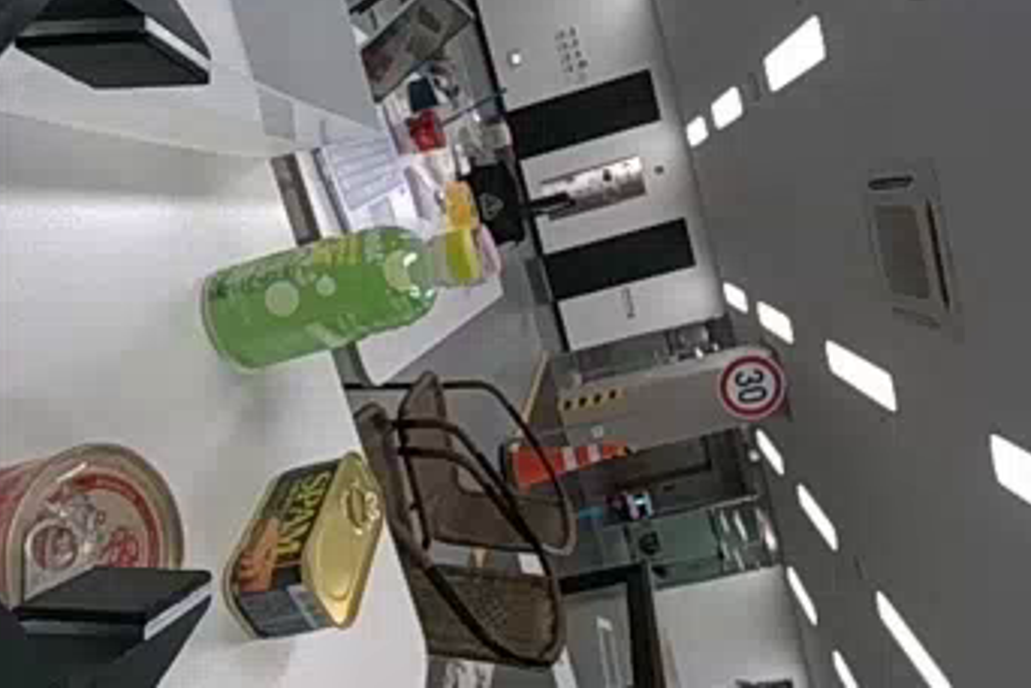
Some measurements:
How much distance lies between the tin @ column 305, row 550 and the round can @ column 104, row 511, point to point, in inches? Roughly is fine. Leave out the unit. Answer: 4
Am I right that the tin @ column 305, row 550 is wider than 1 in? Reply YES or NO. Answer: YES
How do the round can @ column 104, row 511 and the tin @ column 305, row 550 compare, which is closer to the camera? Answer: round can
